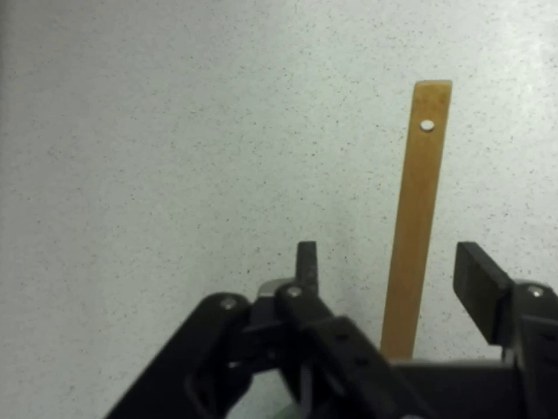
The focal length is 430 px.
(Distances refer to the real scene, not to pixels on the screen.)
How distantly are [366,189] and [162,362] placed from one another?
9.73 inches

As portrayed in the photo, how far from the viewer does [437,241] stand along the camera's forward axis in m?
0.30

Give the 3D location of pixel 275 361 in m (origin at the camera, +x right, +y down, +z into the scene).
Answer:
(-0.001, 0.043, 0.120)

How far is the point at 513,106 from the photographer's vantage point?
0.29 m

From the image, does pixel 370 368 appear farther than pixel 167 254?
No

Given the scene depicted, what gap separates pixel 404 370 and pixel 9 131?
497mm

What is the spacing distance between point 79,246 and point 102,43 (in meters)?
0.20

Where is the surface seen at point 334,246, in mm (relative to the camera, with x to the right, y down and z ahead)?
(42, 28, 322)

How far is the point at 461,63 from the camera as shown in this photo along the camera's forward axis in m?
0.31

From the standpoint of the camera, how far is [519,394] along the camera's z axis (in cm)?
8.1

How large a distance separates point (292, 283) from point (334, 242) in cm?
19.9

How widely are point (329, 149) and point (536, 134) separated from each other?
147 millimetres

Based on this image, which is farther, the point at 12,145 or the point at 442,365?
the point at 12,145

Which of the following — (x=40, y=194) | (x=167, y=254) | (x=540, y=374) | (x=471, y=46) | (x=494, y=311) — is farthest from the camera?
(x=40, y=194)

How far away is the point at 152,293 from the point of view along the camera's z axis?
0.37 m

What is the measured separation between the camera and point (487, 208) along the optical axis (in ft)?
0.94

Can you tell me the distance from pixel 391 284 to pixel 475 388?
0.09 m

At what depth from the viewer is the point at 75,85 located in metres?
0.44

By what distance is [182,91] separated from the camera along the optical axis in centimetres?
39.6

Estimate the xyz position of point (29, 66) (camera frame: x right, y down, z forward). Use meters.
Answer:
(-0.262, -0.151, 0.468)

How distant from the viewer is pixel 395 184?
31.3 centimetres

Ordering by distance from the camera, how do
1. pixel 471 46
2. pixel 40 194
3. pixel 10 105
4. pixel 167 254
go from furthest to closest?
pixel 10 105, pixel 40 194, pixel 167 254, pixel 471 46
